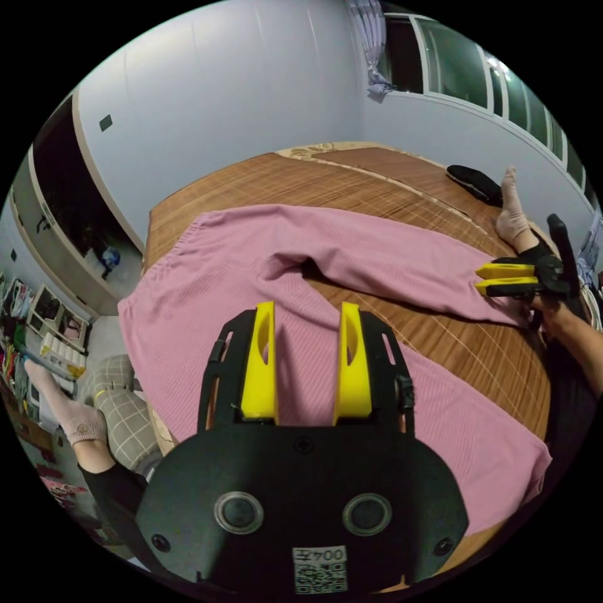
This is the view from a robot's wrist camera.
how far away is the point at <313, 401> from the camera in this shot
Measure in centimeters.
19.0cm

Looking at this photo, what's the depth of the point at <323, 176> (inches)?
22.3in

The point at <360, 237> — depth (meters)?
0.332m

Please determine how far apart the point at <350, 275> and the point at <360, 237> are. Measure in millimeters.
127mm

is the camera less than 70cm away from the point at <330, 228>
yep

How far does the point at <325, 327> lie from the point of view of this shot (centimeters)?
23.6cm

